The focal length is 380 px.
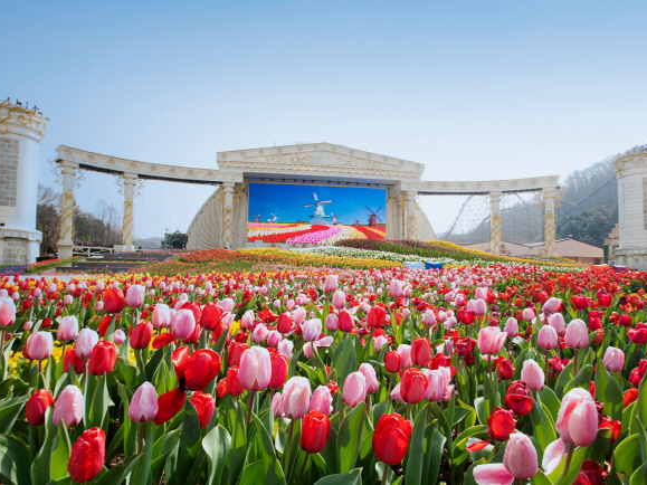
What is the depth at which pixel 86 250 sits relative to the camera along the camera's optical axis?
2722 cm

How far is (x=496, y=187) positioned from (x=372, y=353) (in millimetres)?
30782

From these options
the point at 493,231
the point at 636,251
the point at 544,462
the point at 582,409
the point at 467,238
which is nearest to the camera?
the point at 582,409

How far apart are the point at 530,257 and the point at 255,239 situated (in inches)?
701

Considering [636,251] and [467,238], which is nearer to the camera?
[636,251]

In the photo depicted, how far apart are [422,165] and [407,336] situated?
28879mm

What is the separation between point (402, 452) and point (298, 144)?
27515 mm

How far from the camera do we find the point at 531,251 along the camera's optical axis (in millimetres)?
43013

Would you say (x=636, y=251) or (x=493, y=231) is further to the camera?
(x=493, y=231)

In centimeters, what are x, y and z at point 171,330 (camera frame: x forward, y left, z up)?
(171, 70, -40)

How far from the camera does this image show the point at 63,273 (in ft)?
39.2

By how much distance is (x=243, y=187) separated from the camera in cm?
2660

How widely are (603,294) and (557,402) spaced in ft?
6.31

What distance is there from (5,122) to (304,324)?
782 inches

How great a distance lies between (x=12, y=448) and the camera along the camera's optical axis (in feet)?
2.96

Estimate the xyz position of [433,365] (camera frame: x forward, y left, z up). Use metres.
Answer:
(1.38, -0.40, -0.45)

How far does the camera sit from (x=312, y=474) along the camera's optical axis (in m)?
1.02

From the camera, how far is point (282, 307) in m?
3.18

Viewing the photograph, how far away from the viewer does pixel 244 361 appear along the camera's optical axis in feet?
3.12

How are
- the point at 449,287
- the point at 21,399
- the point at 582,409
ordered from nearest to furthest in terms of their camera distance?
the point at 582,409 → the point at 21,399 → the point at 449,287

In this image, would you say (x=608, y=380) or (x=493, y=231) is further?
(x=493, y=231)

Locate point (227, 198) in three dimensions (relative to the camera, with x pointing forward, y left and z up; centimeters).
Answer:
(2519, 652, 298)

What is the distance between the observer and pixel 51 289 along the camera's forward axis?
3600mm
